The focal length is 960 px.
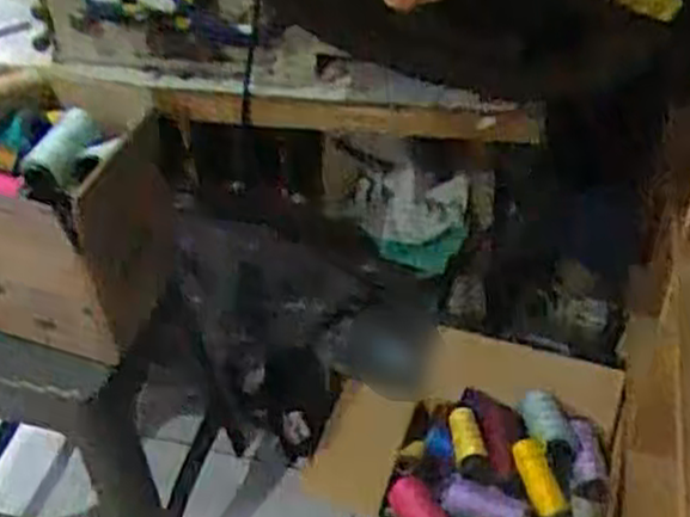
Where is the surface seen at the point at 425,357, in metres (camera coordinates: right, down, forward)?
(0.118, 0.147, 1.420)

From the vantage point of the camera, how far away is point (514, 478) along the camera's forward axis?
1.26 metres

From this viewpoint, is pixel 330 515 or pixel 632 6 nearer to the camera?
pixel 632 6

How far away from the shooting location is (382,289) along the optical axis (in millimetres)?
1563

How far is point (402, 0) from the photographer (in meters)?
0.89

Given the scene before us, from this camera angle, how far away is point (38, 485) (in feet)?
4.22

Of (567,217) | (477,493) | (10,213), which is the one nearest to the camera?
(10,213)

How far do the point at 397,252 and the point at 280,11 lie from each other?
57.0cm

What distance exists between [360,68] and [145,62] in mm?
271

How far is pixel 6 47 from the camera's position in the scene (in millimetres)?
1187

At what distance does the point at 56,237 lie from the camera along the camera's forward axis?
1.00 metres

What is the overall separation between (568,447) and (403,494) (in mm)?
220

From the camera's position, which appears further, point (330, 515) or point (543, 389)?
point (330, 515)

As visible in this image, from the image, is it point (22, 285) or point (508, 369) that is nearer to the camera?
point (22, 285)

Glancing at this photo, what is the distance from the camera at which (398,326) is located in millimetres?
1528

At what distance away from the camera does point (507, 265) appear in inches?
60.99

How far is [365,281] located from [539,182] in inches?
14.55

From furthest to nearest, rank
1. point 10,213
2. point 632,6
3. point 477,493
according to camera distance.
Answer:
point 477,493
point 10,213
point 632,6

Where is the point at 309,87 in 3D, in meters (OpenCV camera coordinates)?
(-0.041, -0.194, 1.083)

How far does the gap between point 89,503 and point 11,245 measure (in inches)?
16.97

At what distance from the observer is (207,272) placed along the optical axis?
153.3 cm

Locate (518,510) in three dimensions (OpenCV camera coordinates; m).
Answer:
(0.213, 0.311, 1.194)

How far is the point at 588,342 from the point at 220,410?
603 millimetres
